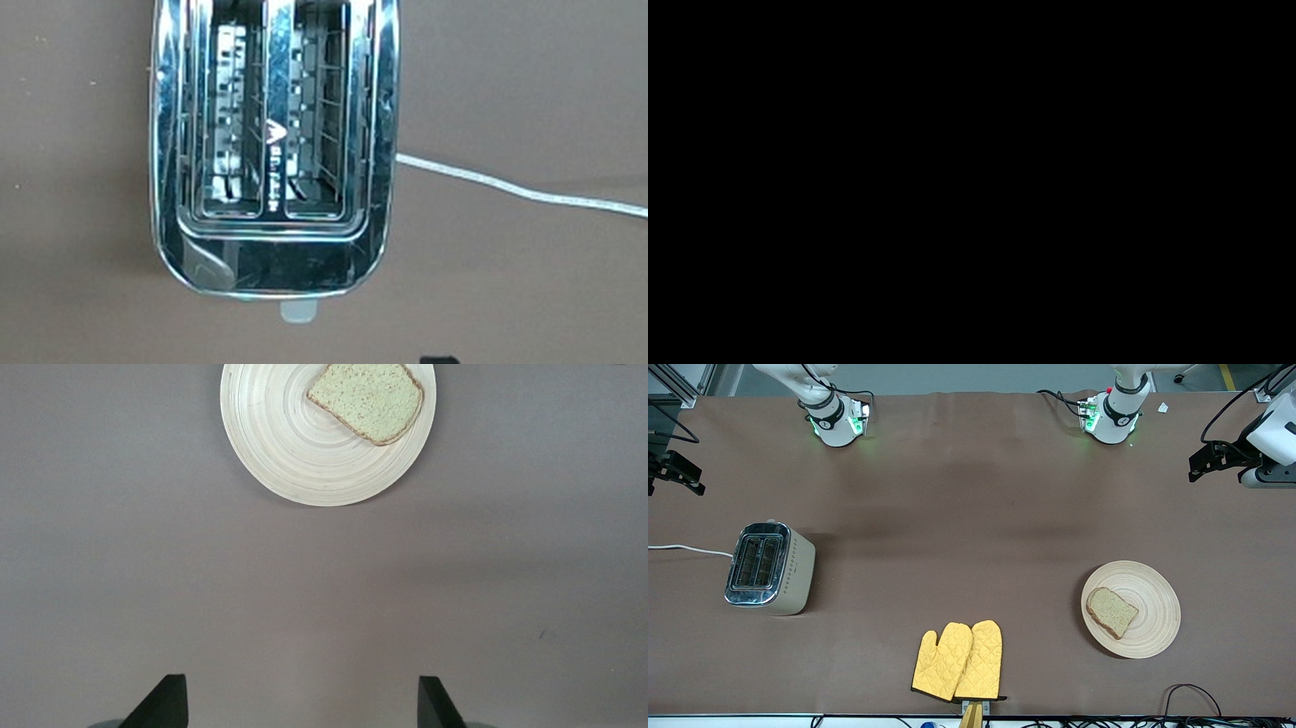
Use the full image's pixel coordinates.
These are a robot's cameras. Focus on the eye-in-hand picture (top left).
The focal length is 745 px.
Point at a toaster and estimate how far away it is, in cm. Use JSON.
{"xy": [277, 108], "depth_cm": 45.9}
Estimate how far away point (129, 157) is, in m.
0.638
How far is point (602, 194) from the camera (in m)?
0.666
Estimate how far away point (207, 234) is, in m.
0.461
